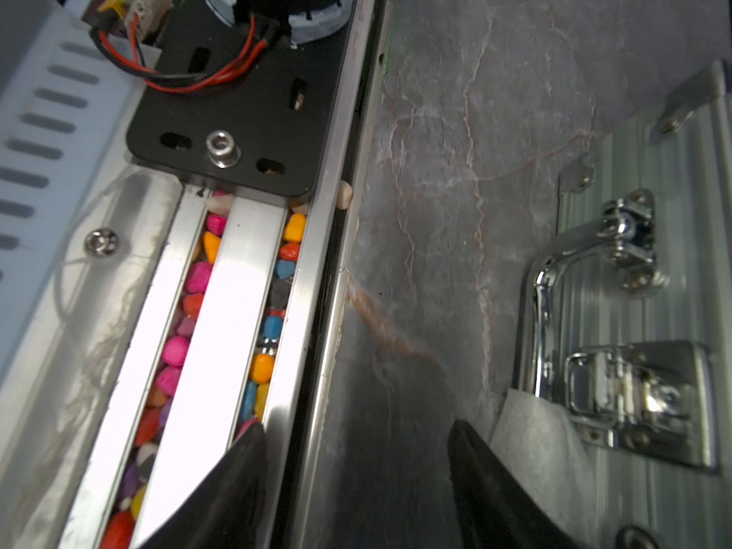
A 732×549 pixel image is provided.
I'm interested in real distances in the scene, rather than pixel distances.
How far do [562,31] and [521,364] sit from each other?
0.19 metres

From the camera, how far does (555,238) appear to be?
0.14m

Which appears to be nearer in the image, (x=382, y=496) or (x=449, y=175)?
(x=382, y=496)

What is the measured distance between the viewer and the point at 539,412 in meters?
0.11

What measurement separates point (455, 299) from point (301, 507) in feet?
0.29

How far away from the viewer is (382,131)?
142mm

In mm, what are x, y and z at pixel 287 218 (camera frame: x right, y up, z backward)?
(-32, 21, -122)

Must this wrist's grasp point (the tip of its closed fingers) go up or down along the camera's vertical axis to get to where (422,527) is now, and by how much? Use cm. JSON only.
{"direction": "down", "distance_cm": 3.1}

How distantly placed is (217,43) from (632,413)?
0.626ft

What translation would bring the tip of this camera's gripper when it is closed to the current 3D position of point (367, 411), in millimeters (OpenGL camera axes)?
(3, 3, -15)

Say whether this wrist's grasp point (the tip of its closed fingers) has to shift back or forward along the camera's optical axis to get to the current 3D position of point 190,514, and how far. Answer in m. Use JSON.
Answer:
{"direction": "back", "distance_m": 0.033}

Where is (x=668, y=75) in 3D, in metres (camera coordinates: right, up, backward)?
(0.194, 0.120, -0.202)

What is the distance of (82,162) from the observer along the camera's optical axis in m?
0.11

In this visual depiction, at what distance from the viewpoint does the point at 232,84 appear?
0.396ft

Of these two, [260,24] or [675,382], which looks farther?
[260,24]

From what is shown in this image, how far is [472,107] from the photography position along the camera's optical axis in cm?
15.8

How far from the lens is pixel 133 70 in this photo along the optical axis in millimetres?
110

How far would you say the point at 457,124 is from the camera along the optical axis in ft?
0.50

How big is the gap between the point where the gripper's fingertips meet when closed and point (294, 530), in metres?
0.03

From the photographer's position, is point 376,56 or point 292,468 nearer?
point 292,468

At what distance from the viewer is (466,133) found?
15.3 cm

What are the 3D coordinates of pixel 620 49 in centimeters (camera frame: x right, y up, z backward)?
(16.1, 13.3, -19.7)

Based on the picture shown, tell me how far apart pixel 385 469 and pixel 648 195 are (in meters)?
0.12

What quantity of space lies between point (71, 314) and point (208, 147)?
0.226ft
